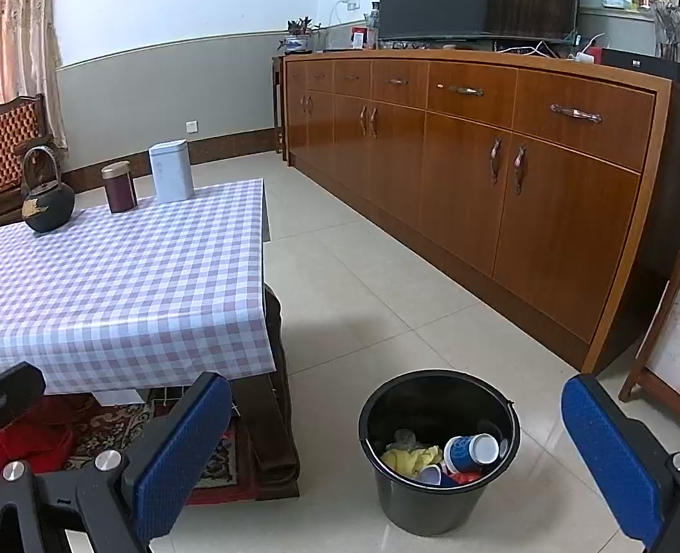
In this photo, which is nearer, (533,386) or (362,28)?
(533,386)

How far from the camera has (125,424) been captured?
2.303 ft

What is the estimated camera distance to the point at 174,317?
448 mm

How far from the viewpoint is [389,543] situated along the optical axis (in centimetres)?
58.7

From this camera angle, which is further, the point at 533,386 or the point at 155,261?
the point at 533,386

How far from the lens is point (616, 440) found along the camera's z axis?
0.067 metres

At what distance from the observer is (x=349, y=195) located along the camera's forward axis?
6.190 ft

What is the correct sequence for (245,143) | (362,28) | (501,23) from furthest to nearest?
(245,143), (362,28), (501,23)

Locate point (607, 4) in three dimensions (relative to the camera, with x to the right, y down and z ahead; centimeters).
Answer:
(80.0, -85.8, 79.9)

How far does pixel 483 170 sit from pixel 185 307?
2.921ft

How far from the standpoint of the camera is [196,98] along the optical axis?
101.95 inches

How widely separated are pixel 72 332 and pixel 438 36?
62.74 inches

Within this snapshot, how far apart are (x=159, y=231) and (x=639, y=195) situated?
941 millimetres

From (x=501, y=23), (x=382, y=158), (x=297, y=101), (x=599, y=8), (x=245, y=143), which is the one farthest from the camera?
(x=245, y=143)

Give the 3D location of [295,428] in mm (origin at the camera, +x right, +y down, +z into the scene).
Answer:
(-105, 338, 834)

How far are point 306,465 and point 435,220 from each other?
90.4 cm

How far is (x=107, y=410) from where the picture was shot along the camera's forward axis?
0.734 metres

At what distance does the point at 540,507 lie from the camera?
599 millimetres

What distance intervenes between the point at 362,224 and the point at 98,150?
85.32 inches

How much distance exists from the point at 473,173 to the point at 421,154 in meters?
0.261

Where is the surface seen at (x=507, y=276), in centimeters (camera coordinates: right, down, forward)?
(48.0, 0.3, 106.6)

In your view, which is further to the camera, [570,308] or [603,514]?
[570,308]

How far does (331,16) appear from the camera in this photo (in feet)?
7.860
